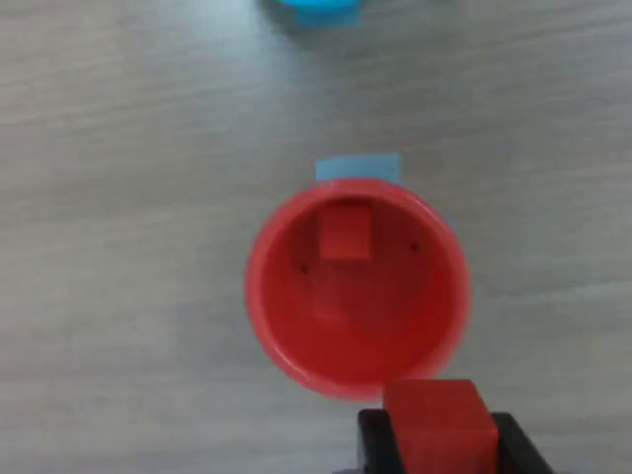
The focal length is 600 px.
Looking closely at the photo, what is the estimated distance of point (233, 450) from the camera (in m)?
0.354

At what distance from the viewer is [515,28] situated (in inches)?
11.72

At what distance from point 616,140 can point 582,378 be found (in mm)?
127

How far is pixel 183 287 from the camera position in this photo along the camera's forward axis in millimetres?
338

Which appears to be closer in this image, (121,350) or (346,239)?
(346,239)

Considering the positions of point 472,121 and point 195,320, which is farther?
point 195,320

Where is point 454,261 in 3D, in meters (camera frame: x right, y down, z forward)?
(0.057, 0.009, 0.246)

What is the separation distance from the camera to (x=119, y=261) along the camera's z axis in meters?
0.338

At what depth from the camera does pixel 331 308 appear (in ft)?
1.067

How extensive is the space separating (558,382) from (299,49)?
22.4 cm

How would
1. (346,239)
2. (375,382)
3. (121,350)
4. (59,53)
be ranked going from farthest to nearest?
(121,350) → (59,53) → (346,239) → (375,382)

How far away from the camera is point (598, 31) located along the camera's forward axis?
11.61 inches

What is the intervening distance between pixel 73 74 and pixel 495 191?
0.229 m

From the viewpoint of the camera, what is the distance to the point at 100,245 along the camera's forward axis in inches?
13.26

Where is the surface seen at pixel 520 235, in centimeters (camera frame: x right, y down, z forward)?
(10.8, -0.2, 31.7)

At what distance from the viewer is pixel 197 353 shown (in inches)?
13.57

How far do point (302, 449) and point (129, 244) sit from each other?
15.3 cm

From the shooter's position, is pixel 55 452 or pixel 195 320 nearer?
pixel 195 320

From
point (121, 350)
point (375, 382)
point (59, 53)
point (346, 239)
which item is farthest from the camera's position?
point (121, 350)

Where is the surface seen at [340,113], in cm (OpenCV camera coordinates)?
(1.3, -6.5, 31.2)

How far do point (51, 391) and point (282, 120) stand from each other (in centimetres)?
20.8

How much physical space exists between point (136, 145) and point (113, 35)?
0.187 ft

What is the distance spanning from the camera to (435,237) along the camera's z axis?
9.69 inches
